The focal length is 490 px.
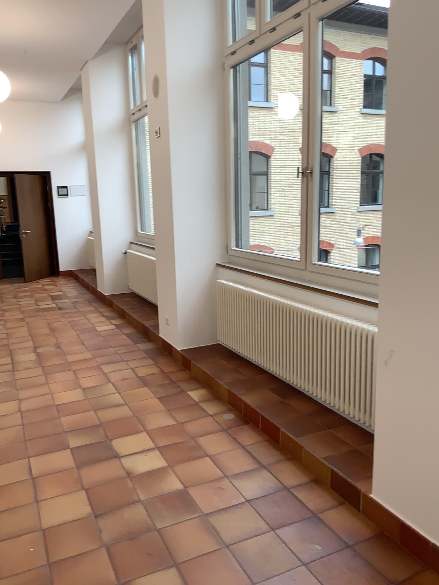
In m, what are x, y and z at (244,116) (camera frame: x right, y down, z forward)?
(0.25, -1.64, 4.69)

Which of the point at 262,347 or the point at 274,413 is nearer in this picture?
the point at 274,413

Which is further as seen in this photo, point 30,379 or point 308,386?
point 30,379

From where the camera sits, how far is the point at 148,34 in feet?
14.7

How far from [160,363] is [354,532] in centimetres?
266

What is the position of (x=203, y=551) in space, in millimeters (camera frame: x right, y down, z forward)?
(-67, 1183, 2168)

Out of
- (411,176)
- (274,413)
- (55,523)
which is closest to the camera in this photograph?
(411,176)

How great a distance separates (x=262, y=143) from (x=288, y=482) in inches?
127

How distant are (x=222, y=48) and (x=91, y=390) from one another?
321 centimetres

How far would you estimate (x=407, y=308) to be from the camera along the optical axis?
6.72 ft

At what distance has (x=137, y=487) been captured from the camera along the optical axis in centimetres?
265

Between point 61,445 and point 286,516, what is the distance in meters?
1.53

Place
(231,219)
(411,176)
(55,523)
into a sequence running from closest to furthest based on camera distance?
(411,176)
(55,523)
(231,219)

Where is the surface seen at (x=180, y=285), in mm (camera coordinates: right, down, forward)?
(-368, -4, 4711)

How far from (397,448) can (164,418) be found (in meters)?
1.78

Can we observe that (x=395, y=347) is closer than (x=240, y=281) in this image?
Yes

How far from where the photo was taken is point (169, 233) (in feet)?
15.6

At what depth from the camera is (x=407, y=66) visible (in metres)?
1.90

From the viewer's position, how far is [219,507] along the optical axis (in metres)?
2.46

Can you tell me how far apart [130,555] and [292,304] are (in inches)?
75.0

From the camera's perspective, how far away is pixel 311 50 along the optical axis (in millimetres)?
3336

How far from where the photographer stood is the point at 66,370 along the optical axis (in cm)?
447

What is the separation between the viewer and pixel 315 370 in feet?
10.9
